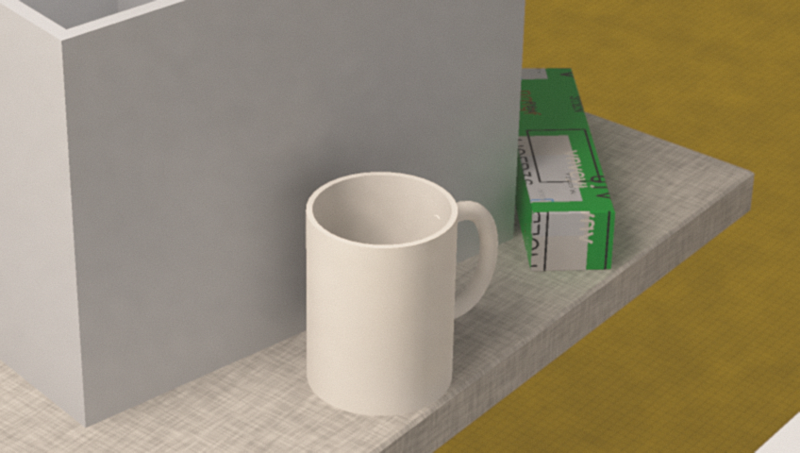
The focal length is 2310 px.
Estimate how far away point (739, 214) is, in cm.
143.4
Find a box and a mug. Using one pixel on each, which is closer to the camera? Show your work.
Box: pixel (560, 177), depth ≈ 133.9 cm
Mug: pixel (387, 290), depth ≈ 116.0 cm
Compare the depths: 116.0 < 133.9
Answer: mug
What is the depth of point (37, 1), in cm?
155.2
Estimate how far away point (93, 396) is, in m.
1.18
